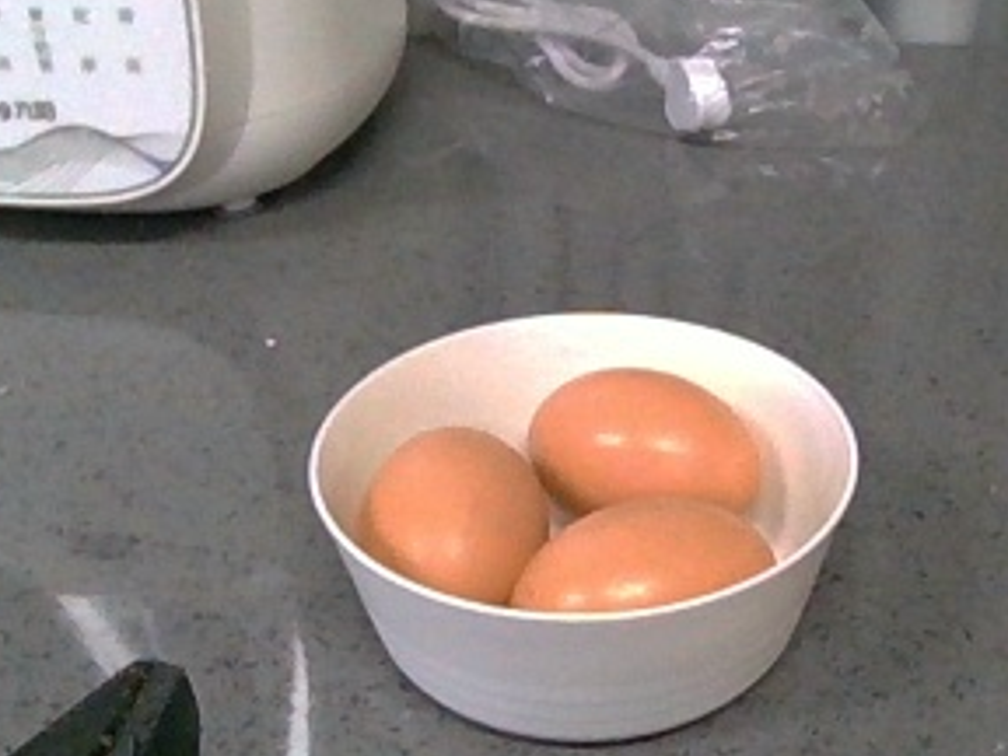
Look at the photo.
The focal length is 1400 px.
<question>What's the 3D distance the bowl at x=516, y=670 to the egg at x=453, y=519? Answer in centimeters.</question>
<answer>about 3.8 cm</answer>
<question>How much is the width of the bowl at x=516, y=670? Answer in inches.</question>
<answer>about 4.3 in</answer>
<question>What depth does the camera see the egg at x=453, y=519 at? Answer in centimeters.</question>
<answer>about 29.3 cm</answer>
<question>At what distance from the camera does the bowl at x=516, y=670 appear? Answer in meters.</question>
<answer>about 0.271 m</answer>
